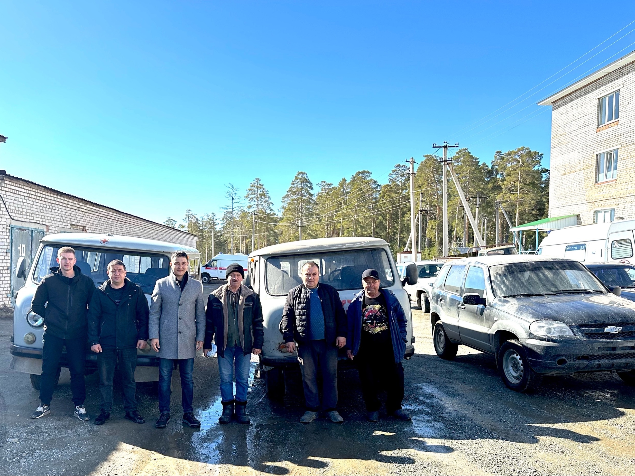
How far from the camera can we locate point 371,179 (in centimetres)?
7314

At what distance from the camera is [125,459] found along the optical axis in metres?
3.89

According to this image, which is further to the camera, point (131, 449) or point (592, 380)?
point (592, 380)

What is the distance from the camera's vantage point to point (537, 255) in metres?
7.01

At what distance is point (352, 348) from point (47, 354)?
340 cm

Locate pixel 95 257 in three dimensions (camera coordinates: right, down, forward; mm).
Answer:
(-3142, 277, 6049)

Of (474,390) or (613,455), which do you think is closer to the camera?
(613,455)

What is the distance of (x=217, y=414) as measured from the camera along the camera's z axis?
513cm

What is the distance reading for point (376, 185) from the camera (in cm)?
7352

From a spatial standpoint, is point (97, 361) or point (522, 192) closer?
point (97, 361)

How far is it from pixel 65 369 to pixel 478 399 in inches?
254

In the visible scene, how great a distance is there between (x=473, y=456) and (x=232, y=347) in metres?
2.64

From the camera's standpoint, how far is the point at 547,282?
6383 mm

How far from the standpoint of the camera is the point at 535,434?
4.33 m

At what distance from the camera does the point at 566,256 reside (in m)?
15.1

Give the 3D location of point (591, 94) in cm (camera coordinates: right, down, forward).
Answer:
(1604, -841, 2523)

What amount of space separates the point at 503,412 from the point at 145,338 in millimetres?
4179

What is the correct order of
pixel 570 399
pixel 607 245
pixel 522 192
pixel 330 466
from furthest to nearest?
pixel 522 192 → pixel 607 245 → pixel 570 399 → pixel 330 466

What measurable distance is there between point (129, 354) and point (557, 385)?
5.59 meters

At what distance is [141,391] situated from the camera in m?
6.01

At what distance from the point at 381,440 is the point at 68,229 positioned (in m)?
16.9

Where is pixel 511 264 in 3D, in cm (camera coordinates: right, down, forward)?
(302, 41, 673)

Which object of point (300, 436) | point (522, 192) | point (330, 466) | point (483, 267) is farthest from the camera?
point (522, 192)
